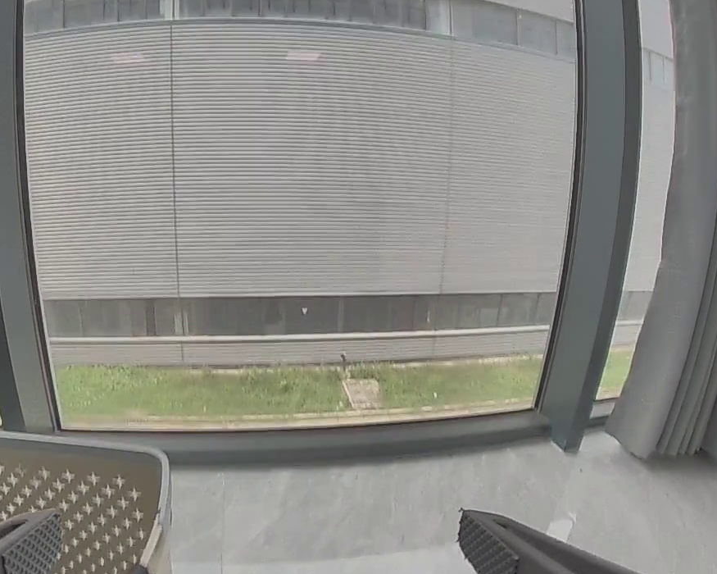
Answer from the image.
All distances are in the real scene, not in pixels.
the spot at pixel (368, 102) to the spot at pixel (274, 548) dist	0.982 meters
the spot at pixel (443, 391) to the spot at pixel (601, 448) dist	0.539 meters
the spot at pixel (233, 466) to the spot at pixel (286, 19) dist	1.073 meters
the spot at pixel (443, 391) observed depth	1.209 meters
